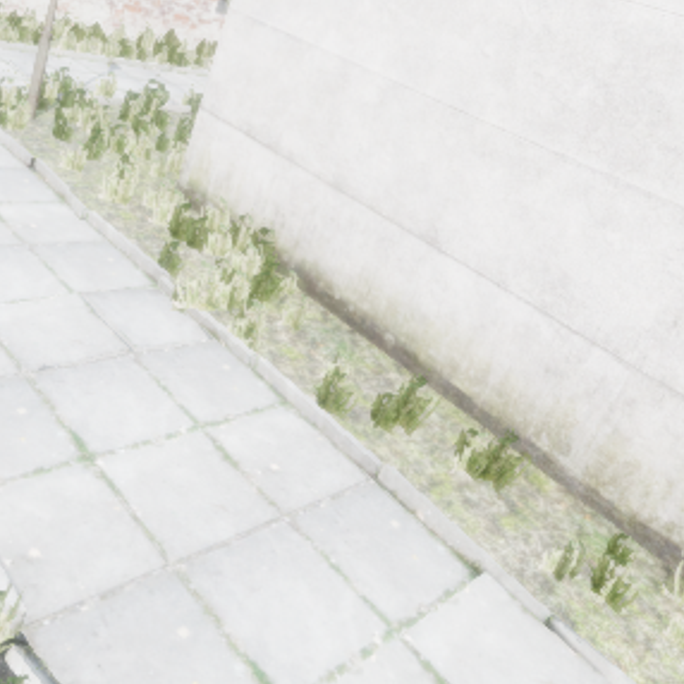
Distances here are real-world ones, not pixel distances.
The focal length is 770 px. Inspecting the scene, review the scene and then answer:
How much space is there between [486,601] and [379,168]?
4.29 m

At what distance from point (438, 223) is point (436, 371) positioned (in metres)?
1.48

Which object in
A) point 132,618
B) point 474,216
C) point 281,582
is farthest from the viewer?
point 474,216

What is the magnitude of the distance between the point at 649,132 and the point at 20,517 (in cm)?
547

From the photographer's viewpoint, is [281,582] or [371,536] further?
[371,536]

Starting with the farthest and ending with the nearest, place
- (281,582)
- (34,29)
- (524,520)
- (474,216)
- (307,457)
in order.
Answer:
1. (34,29)
2. (474,216)
3. (524,520)
4. (307,457)
5. (281,582)

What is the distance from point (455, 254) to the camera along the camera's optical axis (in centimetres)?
762

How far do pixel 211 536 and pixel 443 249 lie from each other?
3831 mm

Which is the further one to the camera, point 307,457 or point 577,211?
point 577,211

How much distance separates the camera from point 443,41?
730 centimetres

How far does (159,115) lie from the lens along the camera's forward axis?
12.5m

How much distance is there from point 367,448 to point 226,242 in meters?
3.32

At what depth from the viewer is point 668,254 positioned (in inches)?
254

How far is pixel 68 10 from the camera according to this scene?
17189mm

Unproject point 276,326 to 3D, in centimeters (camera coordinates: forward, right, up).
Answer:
(793, -71, 20)

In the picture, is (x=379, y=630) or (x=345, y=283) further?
(x=345, y=283)

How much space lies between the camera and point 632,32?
628cm

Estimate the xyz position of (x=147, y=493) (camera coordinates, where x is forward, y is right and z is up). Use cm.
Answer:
(520, -133, -98)

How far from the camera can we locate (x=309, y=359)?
299 inches

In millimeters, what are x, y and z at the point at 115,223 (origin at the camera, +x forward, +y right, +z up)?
(8655, -2681, 1412)

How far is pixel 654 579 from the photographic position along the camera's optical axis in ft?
21.9

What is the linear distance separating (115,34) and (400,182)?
13.2m

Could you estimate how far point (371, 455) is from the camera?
250 inches
